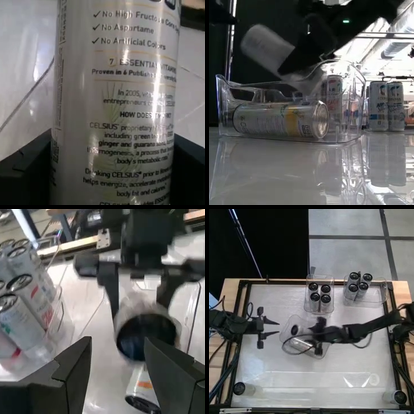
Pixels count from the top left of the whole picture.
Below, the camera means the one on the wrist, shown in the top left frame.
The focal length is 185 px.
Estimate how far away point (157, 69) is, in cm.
6.6
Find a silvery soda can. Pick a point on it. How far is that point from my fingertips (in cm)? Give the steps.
Where the fingertips would meet: pixel (106, 134), depth ≈ 10.9 cm
Silvery soda can: pixel (119, 102), depth ≈ 6.3 cm
Ahead = object depth - fingertip depth = 6.3 - 10.9 = -4.6 cm
Right of the fingertips ≈ 0.0 cm
Down from the fingertips ≈ -1.9 cm
Distance = √(ahead² + right² + down²) = √((-4.6)² + 0.0² + (-1.9)²) = 5.0 cm
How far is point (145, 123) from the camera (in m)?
0.065
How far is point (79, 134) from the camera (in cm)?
6.6
